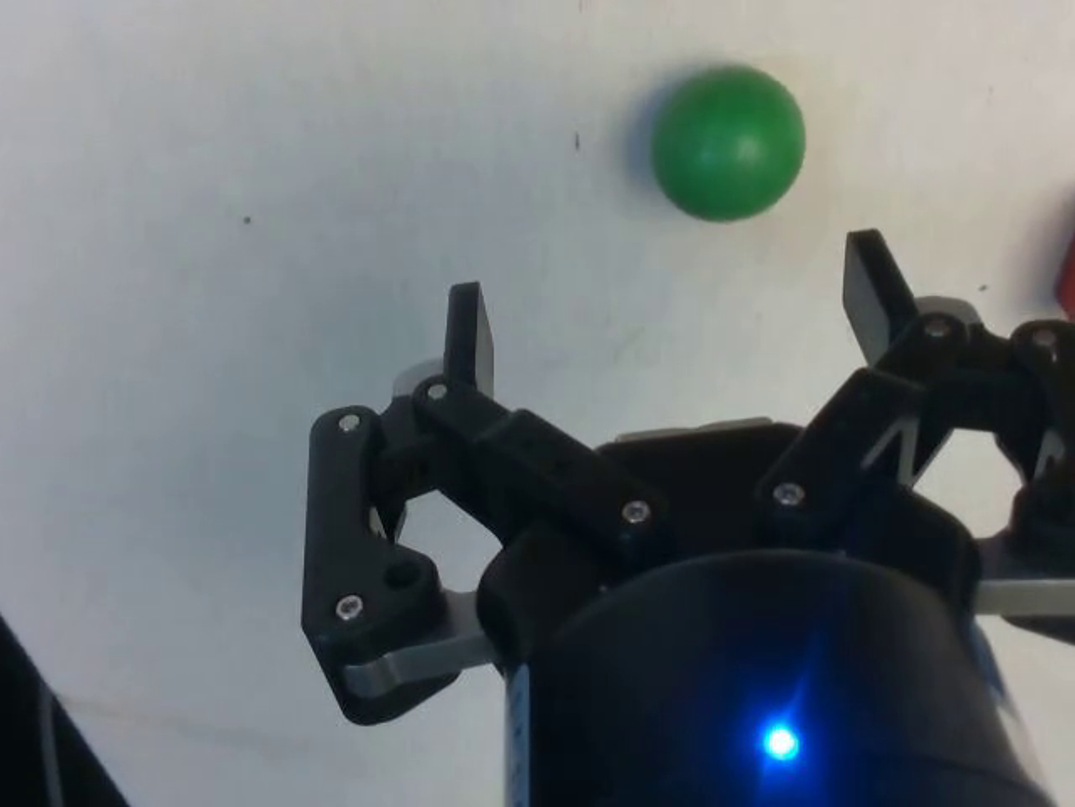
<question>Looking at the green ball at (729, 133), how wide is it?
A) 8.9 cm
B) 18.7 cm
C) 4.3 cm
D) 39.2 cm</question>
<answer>C)</answer>
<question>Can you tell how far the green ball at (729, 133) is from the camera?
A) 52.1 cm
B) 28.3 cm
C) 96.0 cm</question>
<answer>B)</answer>
